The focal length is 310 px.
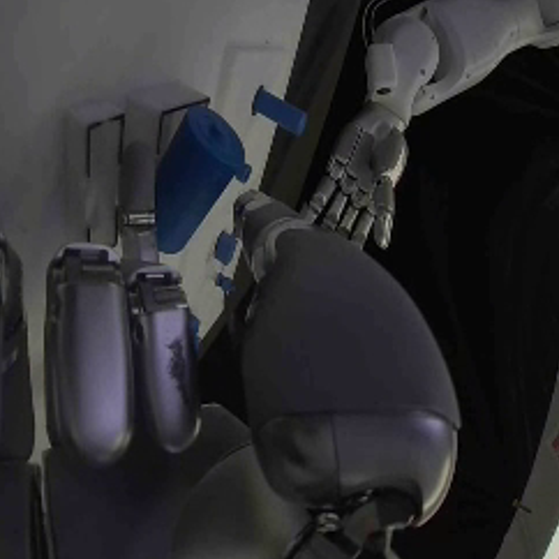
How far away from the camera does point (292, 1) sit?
234 mm

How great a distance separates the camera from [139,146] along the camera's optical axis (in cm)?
11.4

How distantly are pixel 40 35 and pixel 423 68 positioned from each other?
44.3 centimetres

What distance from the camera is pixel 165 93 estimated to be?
12.7 cm

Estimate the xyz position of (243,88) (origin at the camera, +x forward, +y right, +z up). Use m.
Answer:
(0.210, -0.023, 0.112)

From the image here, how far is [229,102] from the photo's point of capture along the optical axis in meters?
0.196

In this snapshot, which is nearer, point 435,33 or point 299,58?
point 299,58

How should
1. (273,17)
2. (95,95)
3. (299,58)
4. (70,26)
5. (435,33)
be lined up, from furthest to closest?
(435,33) > (299,58) > (273,17) > (95,95) > (70,26)

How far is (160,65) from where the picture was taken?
0.123 m

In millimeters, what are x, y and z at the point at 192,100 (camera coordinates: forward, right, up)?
(134, -39, 69)

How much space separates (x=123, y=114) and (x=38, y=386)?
4.88 inches

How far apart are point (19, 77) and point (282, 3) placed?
0.732 feet

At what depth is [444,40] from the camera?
37.6 cm

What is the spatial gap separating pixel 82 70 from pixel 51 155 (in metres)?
0.028

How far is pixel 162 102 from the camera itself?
12.0 centimetres

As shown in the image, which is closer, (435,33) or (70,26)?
(70,26)

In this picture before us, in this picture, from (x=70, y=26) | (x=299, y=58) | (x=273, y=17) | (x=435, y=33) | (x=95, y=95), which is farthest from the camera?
(x=435, y=33)

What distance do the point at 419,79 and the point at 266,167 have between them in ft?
0.762

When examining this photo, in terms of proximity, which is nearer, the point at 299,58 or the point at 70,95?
the point at 70,95

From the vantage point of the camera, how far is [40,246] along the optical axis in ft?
0.330

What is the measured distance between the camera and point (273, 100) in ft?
0.753

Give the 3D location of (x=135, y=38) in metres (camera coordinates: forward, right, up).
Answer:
(0.102, -0.057, 0.080)

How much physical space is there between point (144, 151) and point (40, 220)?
0.049m
